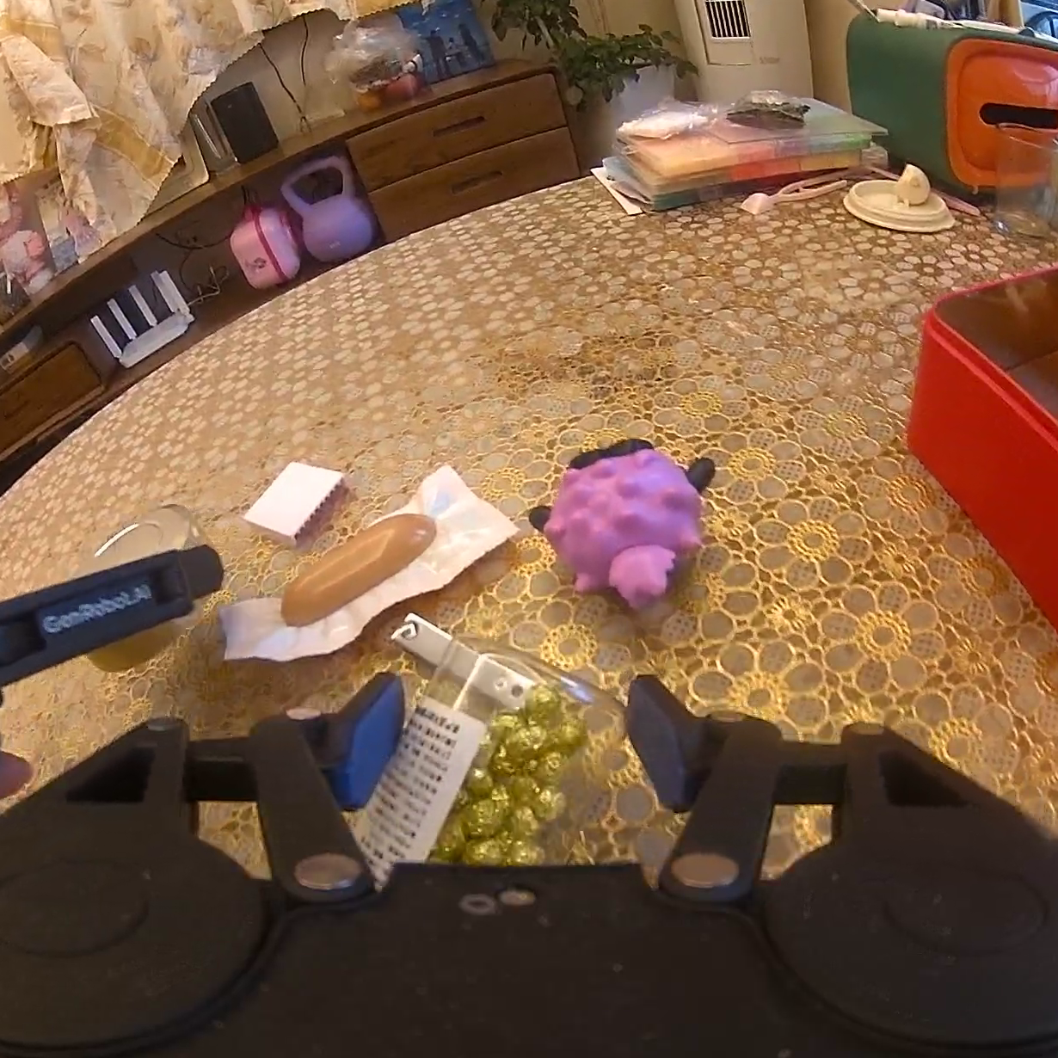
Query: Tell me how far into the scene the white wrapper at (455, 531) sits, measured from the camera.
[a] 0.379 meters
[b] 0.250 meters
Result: [b] 0.250 meters
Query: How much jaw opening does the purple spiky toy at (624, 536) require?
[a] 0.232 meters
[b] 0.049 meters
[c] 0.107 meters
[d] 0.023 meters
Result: [b] 0.049 meters
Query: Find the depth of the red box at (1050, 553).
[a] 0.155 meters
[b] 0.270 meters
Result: [a] 0.155 meters
